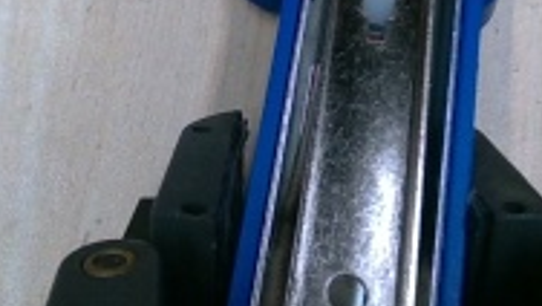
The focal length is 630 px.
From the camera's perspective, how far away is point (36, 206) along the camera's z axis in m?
0.113

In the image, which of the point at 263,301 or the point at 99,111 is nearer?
the point at 263,301

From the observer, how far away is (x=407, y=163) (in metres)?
0.072

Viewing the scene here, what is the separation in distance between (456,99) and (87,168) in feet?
0.226

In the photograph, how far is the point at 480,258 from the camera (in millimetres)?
71

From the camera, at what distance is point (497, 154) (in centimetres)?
8.0

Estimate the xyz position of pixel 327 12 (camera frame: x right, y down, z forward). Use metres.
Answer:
(0.007, -0.017, 0.079)

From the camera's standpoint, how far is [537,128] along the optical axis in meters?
0.114

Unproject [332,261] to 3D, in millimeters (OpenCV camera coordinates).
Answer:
(7, 12, 70)

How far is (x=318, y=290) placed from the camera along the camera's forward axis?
0.069 m

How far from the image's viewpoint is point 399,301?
0.222ft

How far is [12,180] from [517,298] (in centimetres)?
8.7

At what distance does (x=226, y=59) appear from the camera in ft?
0.385

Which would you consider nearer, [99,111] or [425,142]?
[425,142]

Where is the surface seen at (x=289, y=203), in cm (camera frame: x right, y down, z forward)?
(0.2, 0.6, 7.3)

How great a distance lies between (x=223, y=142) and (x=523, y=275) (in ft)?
0.138

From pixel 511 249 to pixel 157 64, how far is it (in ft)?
0.240

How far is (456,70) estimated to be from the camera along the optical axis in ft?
0.243

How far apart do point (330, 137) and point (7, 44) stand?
7.4cm
